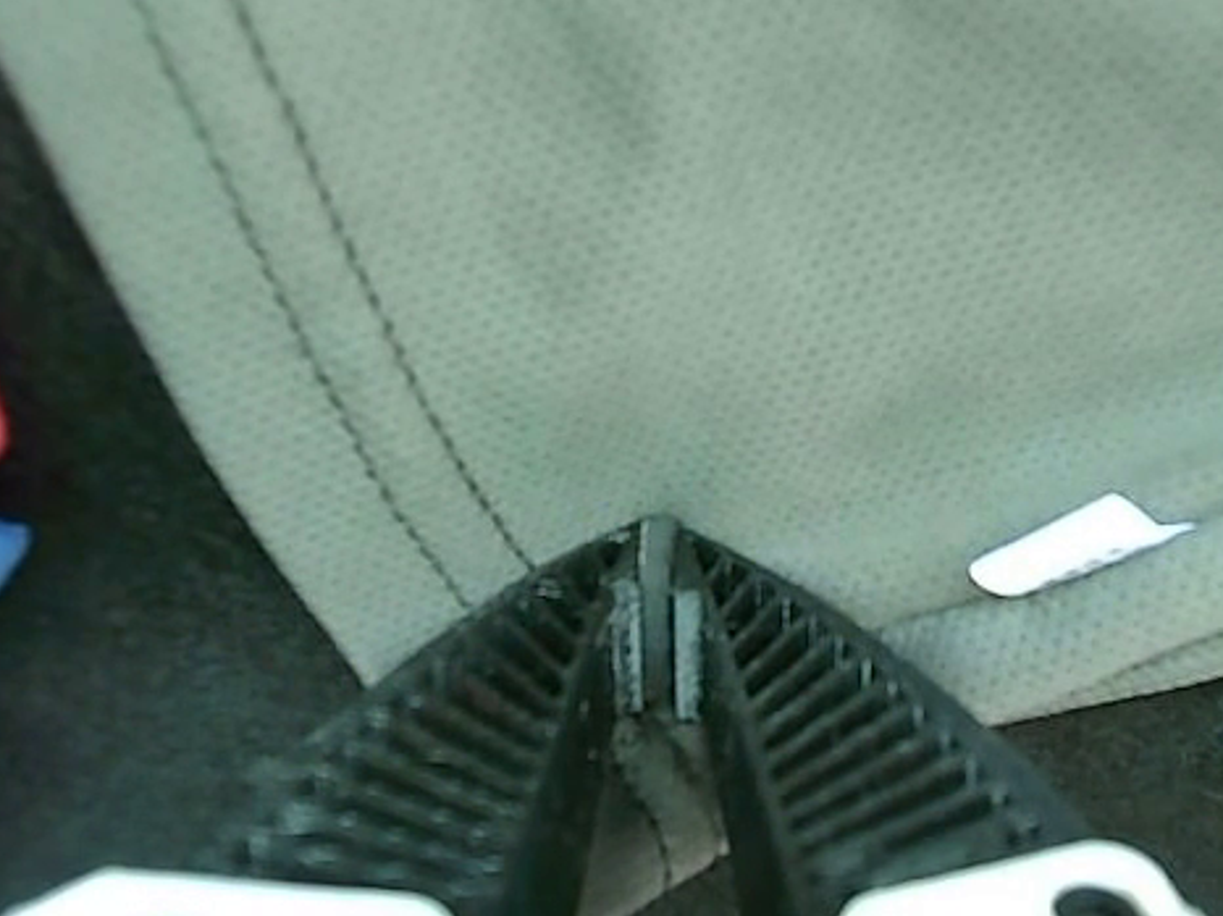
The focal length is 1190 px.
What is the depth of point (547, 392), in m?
0.139
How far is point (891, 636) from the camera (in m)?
0.148
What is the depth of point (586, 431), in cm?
14.1
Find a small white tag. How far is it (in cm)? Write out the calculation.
Location: (1072, 539)
Endpoints: (976, 584), (1145, 514)
Size in pixels = √((1145 - 976)² + (584 - 514)²) = 183 px
True size ≈ 2.3 cm
Depth = focal length × true size / size in pixels = 1190 × 2.3 / 183 = 15.0 cm
